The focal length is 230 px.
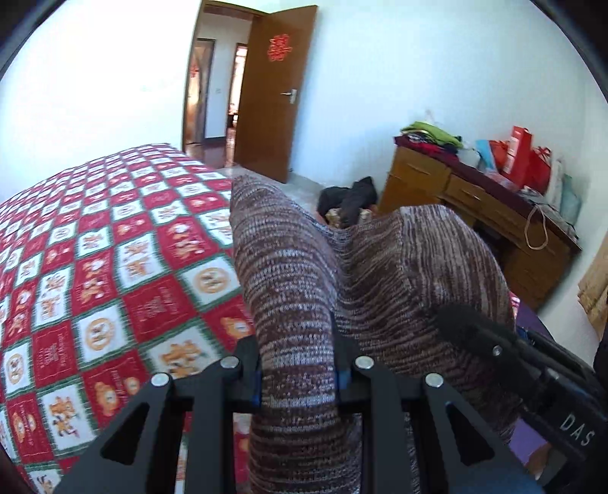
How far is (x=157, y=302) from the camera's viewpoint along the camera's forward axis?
277 millimetres

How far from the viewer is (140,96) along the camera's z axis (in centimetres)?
134.5

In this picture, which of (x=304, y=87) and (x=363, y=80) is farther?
(x=304, y=87)

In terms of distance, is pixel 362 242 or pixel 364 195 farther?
pixel 364 195

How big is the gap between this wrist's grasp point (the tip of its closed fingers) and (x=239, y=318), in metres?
0.18

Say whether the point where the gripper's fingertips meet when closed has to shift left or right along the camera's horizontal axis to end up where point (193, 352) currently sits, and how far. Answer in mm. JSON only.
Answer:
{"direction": "left", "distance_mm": 118}

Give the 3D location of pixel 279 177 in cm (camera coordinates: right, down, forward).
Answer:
(-19.0, -86.8, 236.0)

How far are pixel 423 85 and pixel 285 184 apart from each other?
5.359 feet

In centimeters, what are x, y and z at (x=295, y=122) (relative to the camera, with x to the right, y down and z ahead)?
(-1.8, -131.4, 195.2)

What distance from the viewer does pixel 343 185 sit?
1983 mm

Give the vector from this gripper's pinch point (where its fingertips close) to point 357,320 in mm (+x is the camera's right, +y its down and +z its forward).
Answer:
(33, -2, -10)

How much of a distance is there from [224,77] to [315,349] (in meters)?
4.56

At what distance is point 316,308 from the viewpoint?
0.09 metres

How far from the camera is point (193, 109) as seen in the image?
311.8 centimetres

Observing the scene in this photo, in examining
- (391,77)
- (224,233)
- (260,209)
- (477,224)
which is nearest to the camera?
(260,209)

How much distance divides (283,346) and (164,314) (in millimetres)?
259

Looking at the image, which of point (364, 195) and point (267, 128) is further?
point (267, 128)

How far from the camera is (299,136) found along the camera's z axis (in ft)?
6.84

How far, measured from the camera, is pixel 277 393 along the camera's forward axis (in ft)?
0.21

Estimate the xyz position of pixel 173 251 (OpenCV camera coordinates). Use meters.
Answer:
(-0.215, -0.014, 0.367)

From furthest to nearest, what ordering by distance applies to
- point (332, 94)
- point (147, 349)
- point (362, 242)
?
point (332, 94) → point (147, 349) → point (362, 242)

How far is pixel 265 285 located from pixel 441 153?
118.4 cm

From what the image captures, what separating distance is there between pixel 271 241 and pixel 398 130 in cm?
178.4

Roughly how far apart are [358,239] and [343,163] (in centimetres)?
195.9

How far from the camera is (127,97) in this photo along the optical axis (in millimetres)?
1263

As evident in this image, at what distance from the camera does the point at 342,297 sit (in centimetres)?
12.8

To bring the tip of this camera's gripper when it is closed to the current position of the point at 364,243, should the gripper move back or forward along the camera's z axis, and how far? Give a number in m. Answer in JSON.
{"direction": "forward", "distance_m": 0.021}
